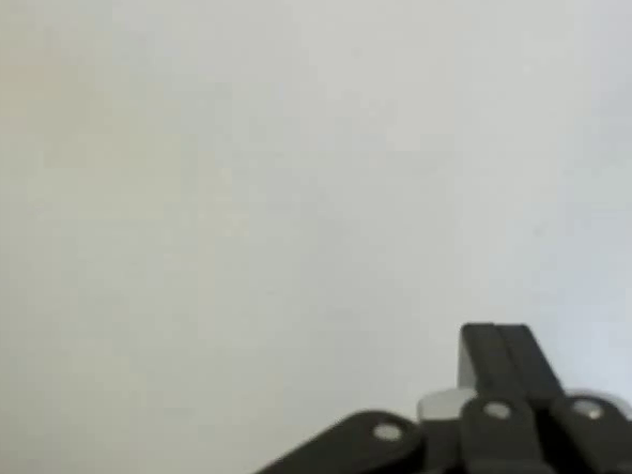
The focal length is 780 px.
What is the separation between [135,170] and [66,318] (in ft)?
0.140

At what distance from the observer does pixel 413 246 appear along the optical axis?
222mm

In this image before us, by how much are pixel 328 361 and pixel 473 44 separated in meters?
0.096

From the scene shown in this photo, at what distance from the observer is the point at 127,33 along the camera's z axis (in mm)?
185

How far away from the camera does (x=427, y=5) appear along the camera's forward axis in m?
0.201

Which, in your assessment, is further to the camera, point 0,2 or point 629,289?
point 629,289

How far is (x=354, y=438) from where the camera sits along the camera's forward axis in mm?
115

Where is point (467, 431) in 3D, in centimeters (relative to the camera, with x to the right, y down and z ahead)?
(2.3, 3.0, 11.9)

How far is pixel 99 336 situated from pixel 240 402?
0.145 feet

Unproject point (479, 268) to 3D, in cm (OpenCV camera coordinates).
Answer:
(4.9, 0.9, 23.0)

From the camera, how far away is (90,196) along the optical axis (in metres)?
0.195

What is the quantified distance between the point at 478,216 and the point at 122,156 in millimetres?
99

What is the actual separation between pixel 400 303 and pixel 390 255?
16 mm

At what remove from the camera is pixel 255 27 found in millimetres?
192

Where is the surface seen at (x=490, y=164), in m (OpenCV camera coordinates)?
(0.049, -0.020, 0.220)

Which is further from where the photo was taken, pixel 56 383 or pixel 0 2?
pixel 56 383

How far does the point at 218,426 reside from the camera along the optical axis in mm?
225

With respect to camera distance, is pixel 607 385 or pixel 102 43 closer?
pixel 102 43

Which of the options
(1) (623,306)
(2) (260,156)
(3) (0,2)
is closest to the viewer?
(3) (0,2)

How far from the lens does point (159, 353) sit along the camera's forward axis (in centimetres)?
21.3

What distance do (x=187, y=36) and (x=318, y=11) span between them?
3.2 cm

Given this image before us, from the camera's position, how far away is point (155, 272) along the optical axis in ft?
0.673

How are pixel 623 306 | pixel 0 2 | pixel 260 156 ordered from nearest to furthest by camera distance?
pixel 0 2, pixel 260 156, pixel 623 306
